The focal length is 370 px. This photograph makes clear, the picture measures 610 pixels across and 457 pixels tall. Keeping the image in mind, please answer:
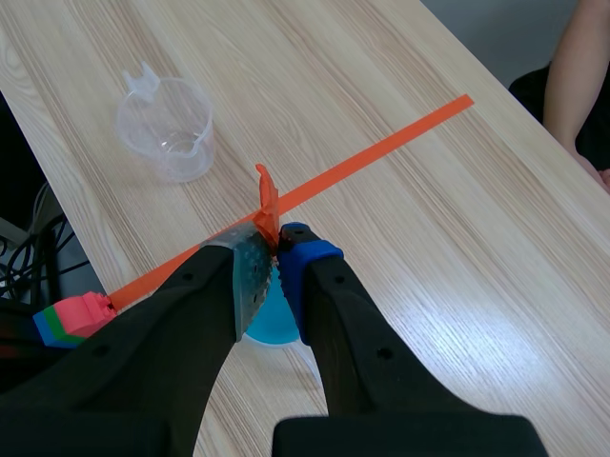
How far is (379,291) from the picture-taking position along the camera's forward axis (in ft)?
1.394

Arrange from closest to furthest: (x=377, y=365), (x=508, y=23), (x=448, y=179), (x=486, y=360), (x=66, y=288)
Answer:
1. (x=377, y=365)
2. (x=486, y=360)
3. (x=448, y=179)
4. (x=66, y=288)
5. (x=508, y=23)

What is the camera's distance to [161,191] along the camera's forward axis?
43.6 centimetres

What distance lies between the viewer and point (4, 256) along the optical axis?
3.382 feet

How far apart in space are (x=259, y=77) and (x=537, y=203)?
1.340 feet

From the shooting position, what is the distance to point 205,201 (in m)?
0.438

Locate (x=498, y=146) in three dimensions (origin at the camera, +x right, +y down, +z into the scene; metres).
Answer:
(0.259, -0.112, 0.514)

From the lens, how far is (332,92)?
51.3 cm

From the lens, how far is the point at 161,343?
7.1 cm

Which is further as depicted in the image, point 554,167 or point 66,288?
point 66,288

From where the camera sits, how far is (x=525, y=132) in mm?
528

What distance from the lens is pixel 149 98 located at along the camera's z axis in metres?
0.400

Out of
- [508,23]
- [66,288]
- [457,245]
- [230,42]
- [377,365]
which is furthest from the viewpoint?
[508,23]

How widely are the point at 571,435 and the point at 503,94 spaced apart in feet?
1.468

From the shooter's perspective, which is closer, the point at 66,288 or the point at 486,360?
the point at 486,360

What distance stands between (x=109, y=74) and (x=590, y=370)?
69.3 centimetres

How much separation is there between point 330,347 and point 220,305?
0.105 feet

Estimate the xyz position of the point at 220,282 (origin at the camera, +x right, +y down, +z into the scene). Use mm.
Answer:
(-23, 14, 95)

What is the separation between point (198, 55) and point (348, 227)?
315 mm

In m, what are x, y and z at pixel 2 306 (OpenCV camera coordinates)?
(-0.264, 0.068, 0.314)

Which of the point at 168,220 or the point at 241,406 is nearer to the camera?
the point at 241,406

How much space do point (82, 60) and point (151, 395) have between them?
1.831 feet

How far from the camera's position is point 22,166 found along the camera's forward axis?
1033mm
